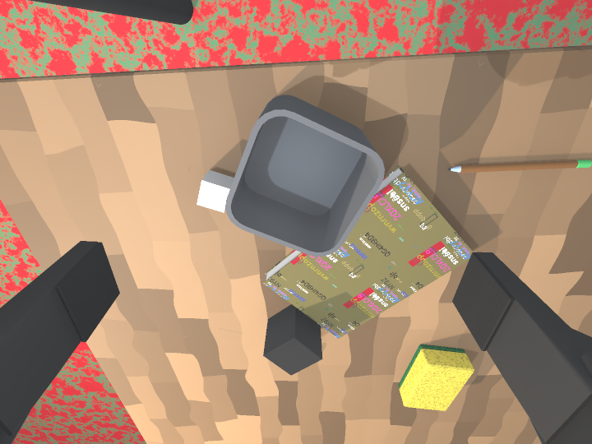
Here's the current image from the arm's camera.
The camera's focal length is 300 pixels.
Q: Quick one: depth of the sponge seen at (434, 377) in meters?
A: 0.401
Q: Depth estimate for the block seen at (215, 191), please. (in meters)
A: 0.278
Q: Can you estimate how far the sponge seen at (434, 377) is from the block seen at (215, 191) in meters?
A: 0.368
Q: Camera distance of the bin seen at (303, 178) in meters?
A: 0.295
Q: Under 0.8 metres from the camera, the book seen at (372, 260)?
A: yes
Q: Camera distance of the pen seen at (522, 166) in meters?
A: 0.280
